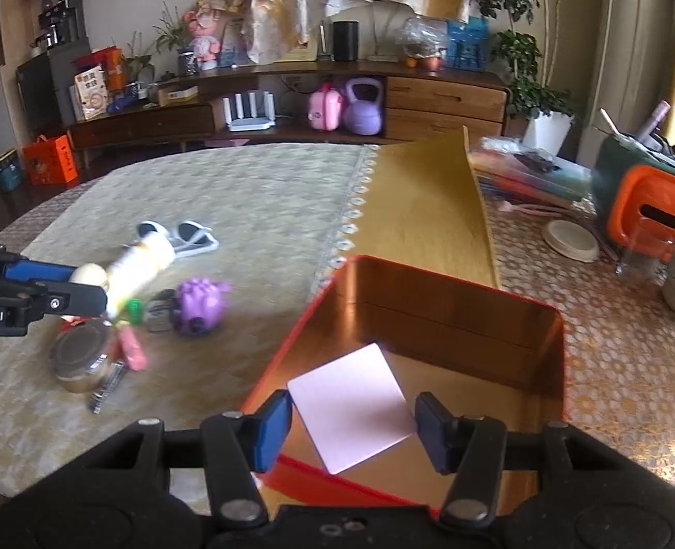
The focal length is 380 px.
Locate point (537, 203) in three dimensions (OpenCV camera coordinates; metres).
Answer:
(0.295, -0.111, 0.510)

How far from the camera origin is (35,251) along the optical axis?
1.577ft

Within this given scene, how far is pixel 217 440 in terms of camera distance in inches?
3.05

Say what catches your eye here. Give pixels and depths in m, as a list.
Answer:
- pink square card (352, 407): 0.129 m
- tabletop (271, 200): 0.530 m
- open red metal box (545, 329): 0.272 m

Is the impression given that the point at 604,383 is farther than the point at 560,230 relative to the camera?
No

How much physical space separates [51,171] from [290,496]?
2705 millimetres

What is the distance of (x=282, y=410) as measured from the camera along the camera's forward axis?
11.5 centimetres

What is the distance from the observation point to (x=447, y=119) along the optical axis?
1.503 m

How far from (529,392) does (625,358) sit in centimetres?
13.4

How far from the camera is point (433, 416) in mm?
106

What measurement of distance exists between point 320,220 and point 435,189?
0.607 feet

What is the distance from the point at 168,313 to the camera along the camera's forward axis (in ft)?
1.096

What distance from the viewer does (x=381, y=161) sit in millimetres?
629

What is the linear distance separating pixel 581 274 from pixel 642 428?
0.215m

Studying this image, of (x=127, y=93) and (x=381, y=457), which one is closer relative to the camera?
(x=381, y=457)

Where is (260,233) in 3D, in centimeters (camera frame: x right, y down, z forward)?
(-9.4, -5.1, 46.6)

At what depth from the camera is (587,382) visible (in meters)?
0.280

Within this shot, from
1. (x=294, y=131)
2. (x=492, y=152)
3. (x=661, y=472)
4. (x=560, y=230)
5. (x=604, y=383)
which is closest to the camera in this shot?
(x=661, y=472)
